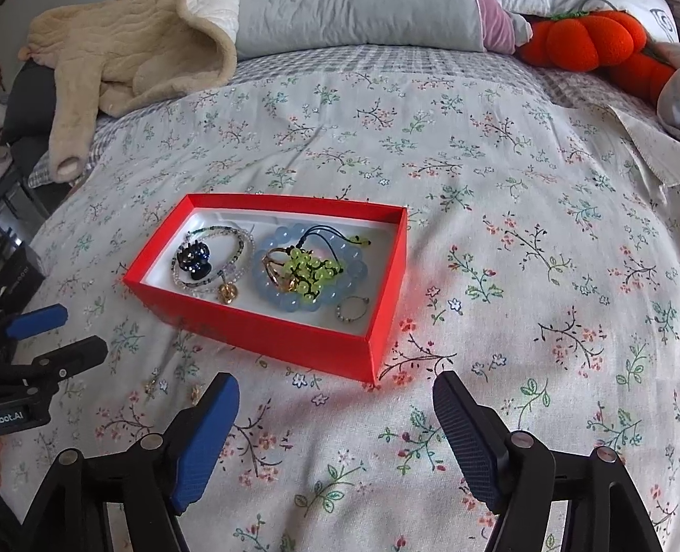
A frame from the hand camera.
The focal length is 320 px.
- What's the 3D distance pixel (507, 301) to pixel (509, 442)?
- 0.148 metres
- what is distance of pixel (170, 312) to the camera
- 0.198 metres
- Quick one: pixel (368, 136) nearer the lens than pixel (400, 46)?
- yes
- What's the camera's distance to pixel (203, 313)?
- 0.176 metres
